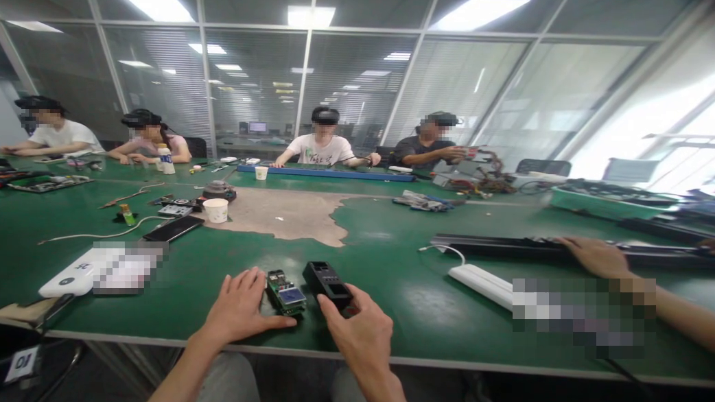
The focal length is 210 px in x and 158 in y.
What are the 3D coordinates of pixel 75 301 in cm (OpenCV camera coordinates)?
(-44.6, 22.1, 19.7)

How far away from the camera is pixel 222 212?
0.551 meters

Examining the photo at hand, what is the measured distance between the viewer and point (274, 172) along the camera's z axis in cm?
123.6

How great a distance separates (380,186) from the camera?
1.617m

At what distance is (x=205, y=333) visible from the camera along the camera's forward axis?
21.0 centimetres

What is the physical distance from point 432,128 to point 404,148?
301 mm

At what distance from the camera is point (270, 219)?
661 millimetres

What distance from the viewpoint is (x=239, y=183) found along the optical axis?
3.701 ft

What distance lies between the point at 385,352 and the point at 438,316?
0.201m

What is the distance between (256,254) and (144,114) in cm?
165.7

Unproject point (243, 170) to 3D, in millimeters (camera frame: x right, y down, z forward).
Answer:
(-734, -284, 1287)

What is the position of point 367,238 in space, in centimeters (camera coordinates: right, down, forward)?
(2.6, 15.0, 69.9)

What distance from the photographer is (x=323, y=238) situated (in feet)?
2.049

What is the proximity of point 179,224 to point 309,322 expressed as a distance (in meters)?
0.493

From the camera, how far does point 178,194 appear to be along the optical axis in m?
0.700

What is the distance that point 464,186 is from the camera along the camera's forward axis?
1.559 metres

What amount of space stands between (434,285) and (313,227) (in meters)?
0.348
